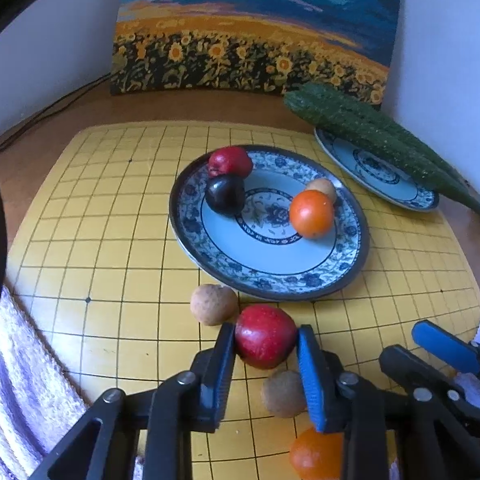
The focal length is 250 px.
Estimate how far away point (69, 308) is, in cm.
11.6
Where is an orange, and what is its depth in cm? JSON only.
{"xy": [315, 457], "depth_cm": 8.6}
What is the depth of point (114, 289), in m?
0.13
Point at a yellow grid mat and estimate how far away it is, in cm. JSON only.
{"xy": [112, 241], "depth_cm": 14.6}
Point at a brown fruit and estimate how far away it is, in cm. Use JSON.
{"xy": [214, 304], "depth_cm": 11.9}
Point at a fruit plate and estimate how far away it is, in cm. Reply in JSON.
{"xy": [193, 237], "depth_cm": 15.1}
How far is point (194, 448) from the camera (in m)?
0.10
